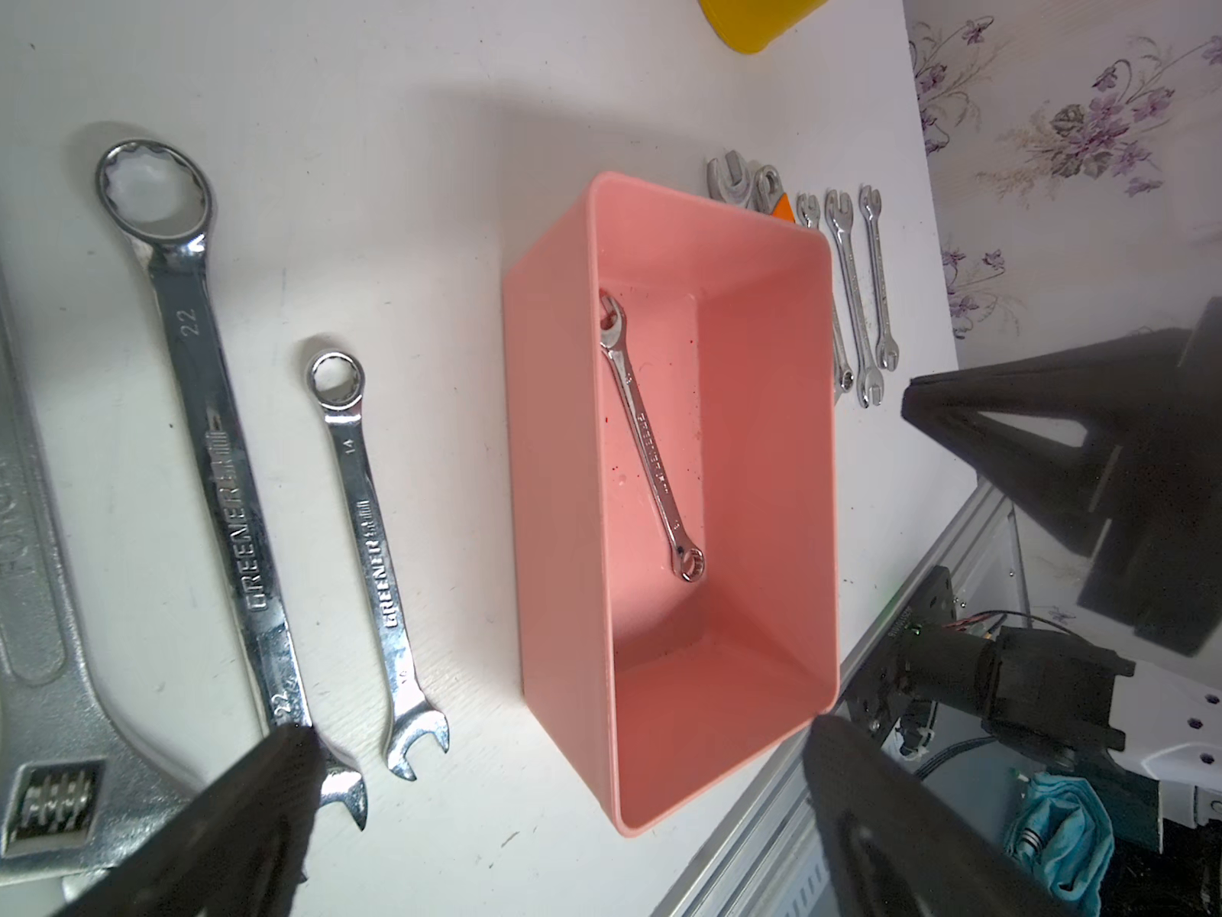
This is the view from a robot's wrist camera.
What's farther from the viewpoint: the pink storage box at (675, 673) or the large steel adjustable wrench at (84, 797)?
The pink storage box.
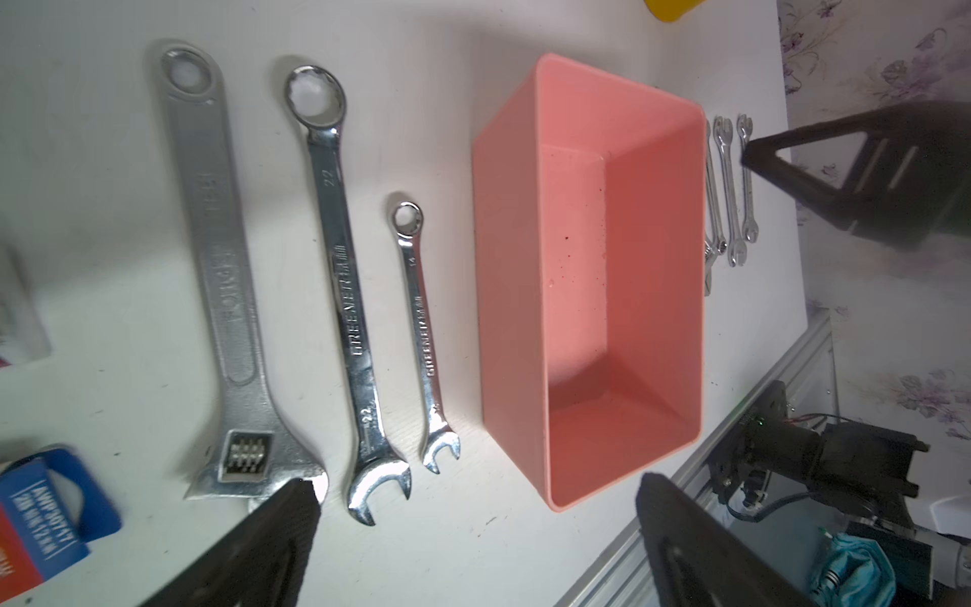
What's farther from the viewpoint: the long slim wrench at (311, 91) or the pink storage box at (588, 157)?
The pink storage box.
